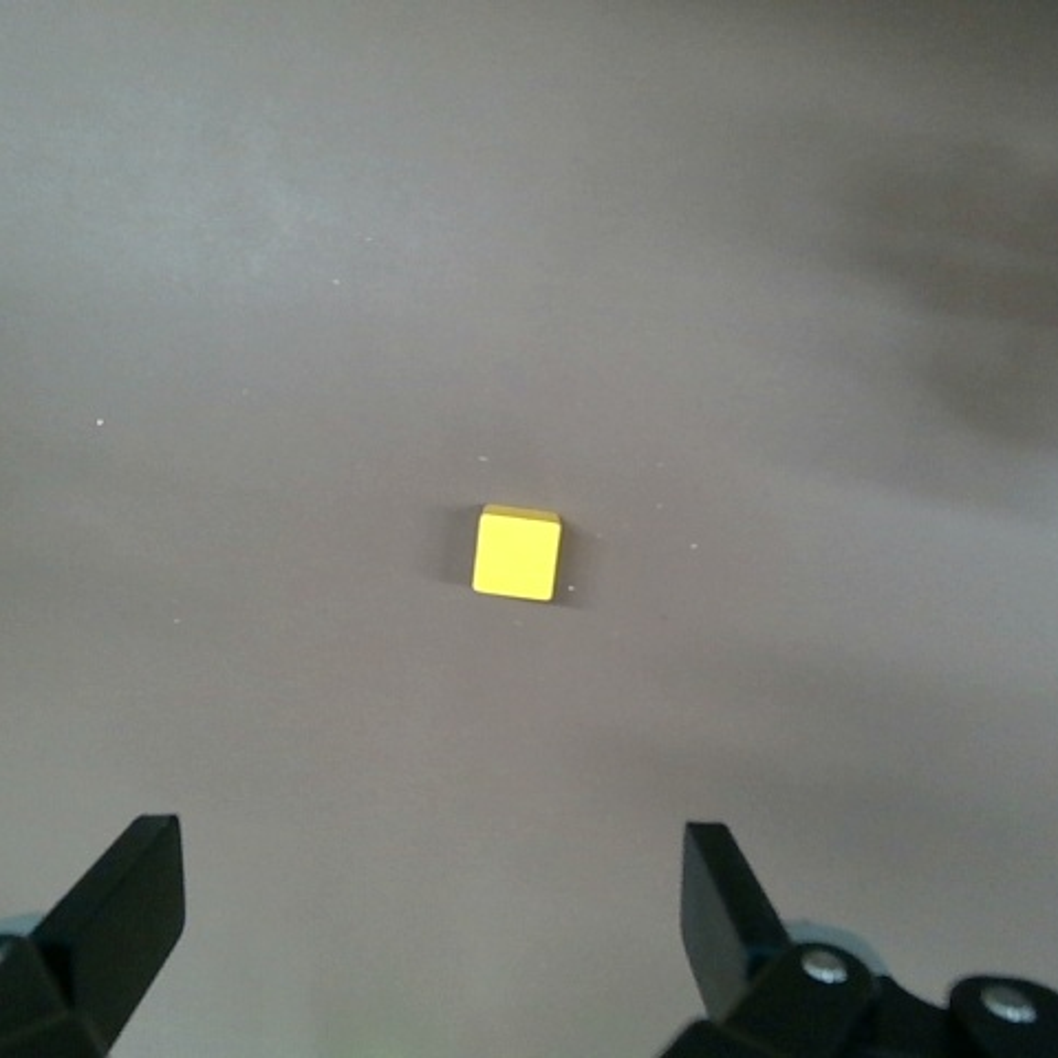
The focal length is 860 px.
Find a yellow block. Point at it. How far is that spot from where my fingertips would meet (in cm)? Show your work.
Where the fingertips would meet: pixel (440, 842), depth ≈ 16.4 cm
Yellow block: pixel (519, 541), depth ≈ 53.1 cm
Forward = object depth - fingertip depth = 53.1 - 16.4 = 36.7 cm
Right of the fingertips ≈ 2.4 cm
Down from the fingertips ≈ -5.4 cm
Straight-line distance = √(forward² + right² + down²) = √(36.7² + 2.4² + (-5.4)²) = 37.2 cm
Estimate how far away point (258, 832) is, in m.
0.627
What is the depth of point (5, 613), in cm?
61.6
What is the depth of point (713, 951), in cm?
13.0
